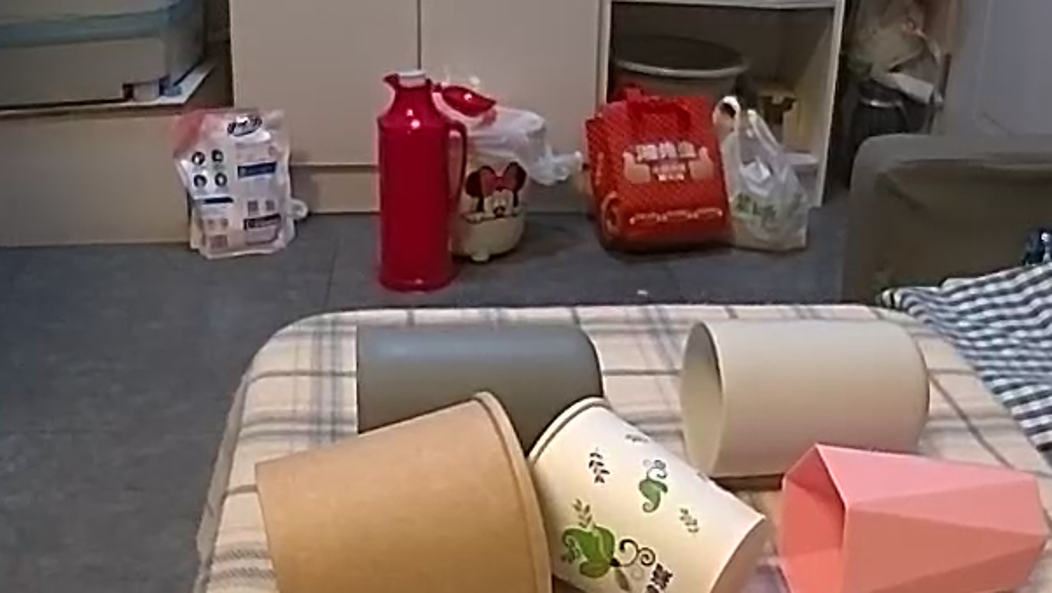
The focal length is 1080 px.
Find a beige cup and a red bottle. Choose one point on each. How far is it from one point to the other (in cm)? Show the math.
Beige cup: pixel (397, 532), depth ≈ 34.5 cm
Red bottle: pixel (416, 137), depth ≈ 170.5 cm
Difference across the image ≈ 38.3 cm
Depth difference = 170.5 - 34.5 = 136.0 cm
Distance = sqrt(difference across the image^2 + depth difference^2) = sqrt(38.3^2 + 136.0^2) = 141.3 cm
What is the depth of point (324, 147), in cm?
205.0
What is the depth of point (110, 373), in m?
1.571
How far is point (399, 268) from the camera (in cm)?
183.4
